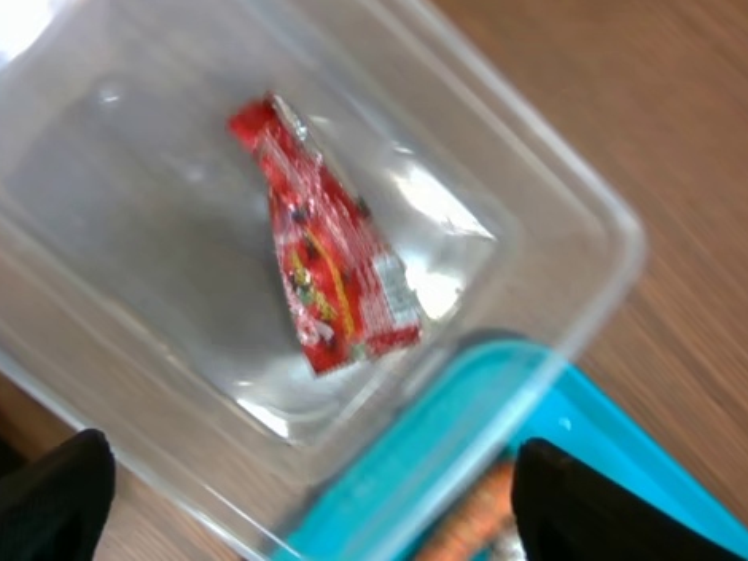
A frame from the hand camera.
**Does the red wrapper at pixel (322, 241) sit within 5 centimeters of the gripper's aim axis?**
Yes

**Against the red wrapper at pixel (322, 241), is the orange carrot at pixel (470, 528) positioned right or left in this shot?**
Right

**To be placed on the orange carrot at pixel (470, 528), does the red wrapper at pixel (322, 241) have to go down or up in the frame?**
Down

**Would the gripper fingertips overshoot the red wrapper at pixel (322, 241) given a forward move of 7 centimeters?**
No

